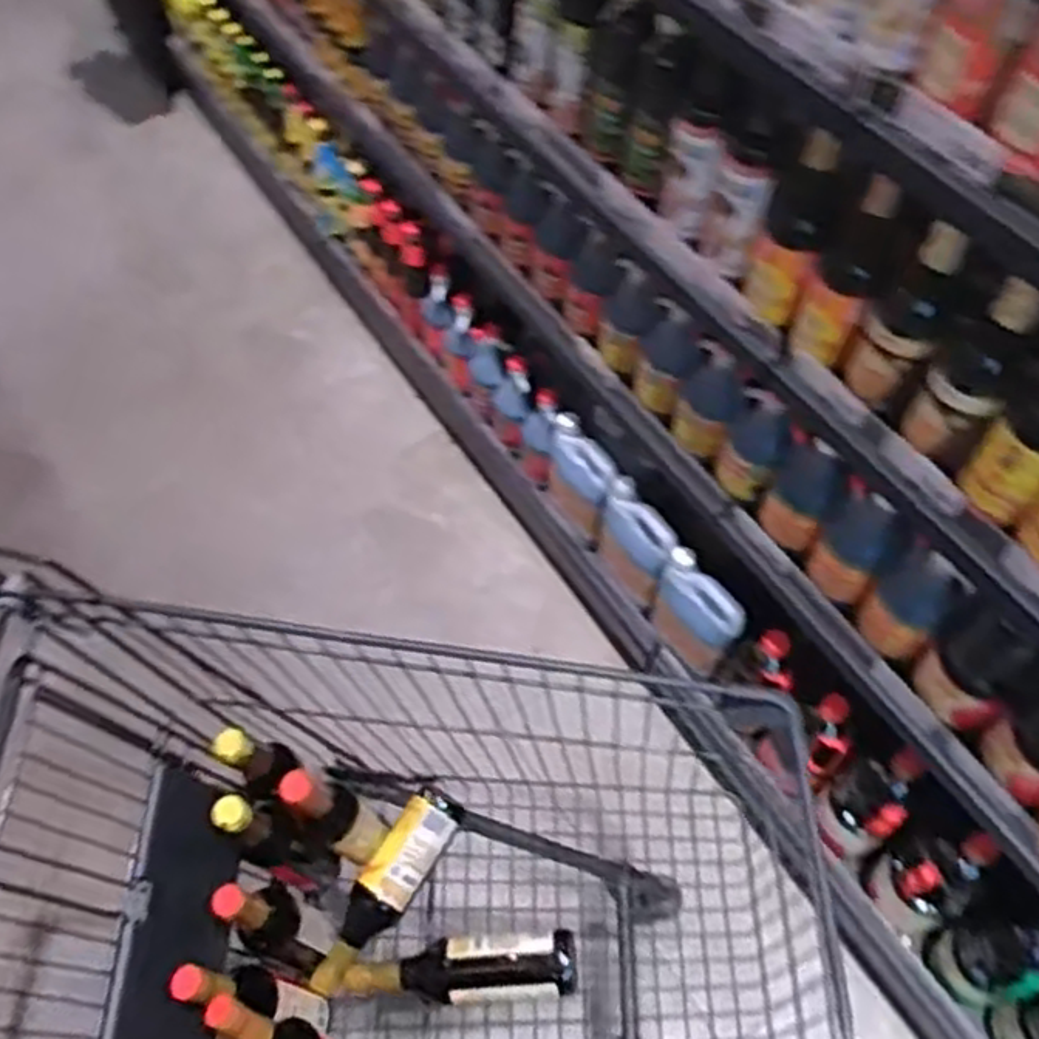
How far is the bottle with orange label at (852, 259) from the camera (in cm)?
89.1
